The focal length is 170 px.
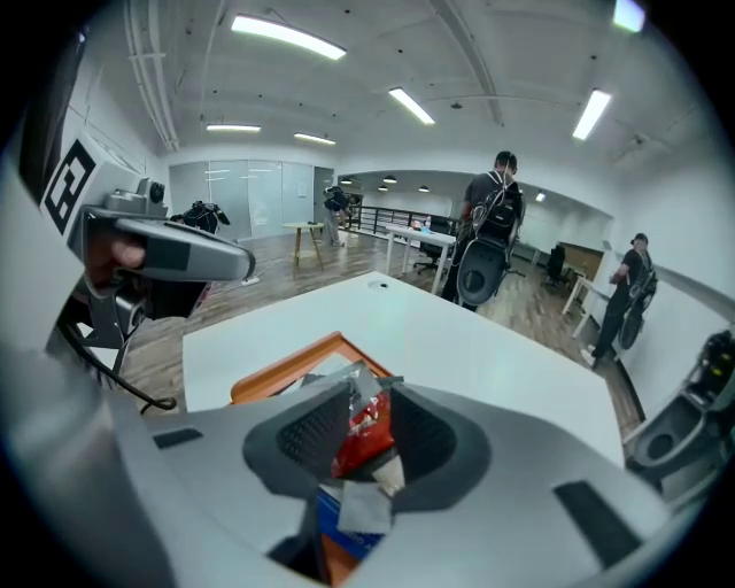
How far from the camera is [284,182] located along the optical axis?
431.0 centimetres

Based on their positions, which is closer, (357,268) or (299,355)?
(299,355)

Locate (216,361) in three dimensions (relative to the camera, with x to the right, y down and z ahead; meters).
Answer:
(-0.254, 0.105, 0.222)

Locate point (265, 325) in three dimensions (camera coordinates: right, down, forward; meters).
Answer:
(-0.211, 0.056, 0.320)

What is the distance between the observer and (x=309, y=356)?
176 millimetres

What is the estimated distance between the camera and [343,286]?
50.4 cm

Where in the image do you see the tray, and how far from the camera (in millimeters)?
(280, 373), 153 millimeters

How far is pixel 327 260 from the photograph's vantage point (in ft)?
10.23

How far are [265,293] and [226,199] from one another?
395.4 centimetres

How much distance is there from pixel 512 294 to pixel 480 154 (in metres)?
3.00

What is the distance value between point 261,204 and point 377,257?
3.82 metres

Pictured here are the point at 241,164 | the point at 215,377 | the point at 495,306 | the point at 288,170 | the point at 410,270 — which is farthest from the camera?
the point at 288,170

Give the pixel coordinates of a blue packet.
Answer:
(332, 508)

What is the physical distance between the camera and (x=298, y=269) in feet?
8.65

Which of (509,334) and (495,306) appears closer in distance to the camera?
(509,334)

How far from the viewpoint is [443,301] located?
0.47m

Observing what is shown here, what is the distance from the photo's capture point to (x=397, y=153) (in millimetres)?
3763

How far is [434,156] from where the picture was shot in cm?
330.2

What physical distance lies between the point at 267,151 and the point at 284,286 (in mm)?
4589

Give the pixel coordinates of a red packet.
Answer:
(363, 427)
